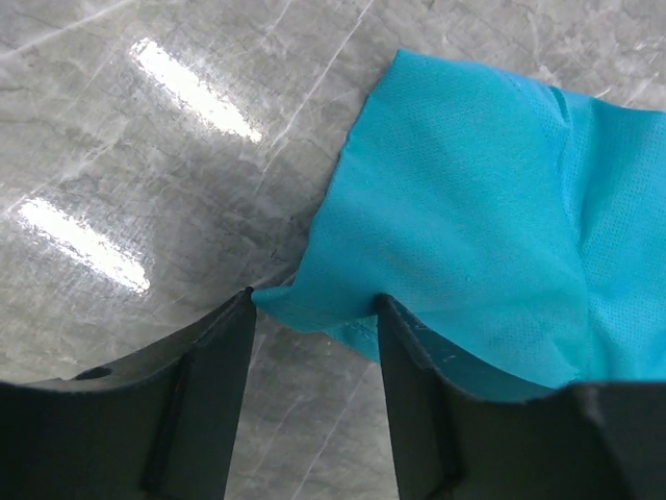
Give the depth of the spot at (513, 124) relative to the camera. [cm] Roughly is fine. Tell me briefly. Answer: Approximately 15 cm.
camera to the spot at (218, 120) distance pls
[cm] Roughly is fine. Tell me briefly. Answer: Estimated at 14 cm.
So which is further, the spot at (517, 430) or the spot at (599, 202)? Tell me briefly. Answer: That's the spot at (599, 202).
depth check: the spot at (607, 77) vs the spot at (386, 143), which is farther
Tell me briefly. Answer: Farther: the spot at (607, 77)
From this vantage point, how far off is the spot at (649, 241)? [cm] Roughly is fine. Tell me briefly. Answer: Approximately 16 cm.
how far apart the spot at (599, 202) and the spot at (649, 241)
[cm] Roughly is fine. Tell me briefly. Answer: roughly 3 cm
